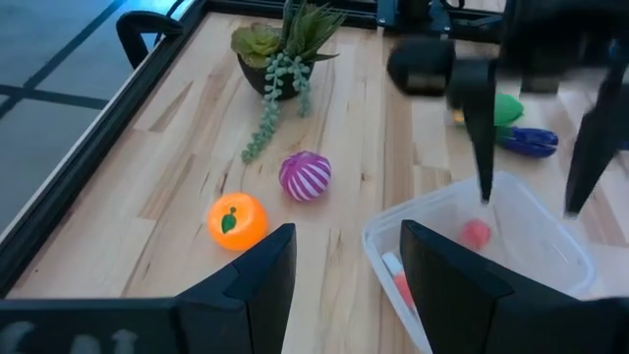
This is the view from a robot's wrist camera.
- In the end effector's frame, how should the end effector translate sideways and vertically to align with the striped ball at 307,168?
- Move the gripper 2.1 cm left and 4.1 cm down.
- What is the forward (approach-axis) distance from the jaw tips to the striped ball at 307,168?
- 20.4 cm more.
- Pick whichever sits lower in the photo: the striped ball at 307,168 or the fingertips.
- In the photo, the fingertips appear lower than the striped ball at 307,168.
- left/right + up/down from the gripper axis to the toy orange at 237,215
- The sideways and vertical offset from the gripper's axis to the toy orange at 237,215 is 8.1 cm left and 7.0 cm down.
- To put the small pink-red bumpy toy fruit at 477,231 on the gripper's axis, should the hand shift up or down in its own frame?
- The gripper should go down.
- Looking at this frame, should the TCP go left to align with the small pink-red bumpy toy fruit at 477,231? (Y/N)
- N
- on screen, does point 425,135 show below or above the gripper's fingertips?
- In the photo, point 425,135 is above the gripper's fingertips.
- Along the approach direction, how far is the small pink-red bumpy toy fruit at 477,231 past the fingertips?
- Still 18.0 cm.
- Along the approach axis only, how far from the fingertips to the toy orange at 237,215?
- 15.7 cm or so.
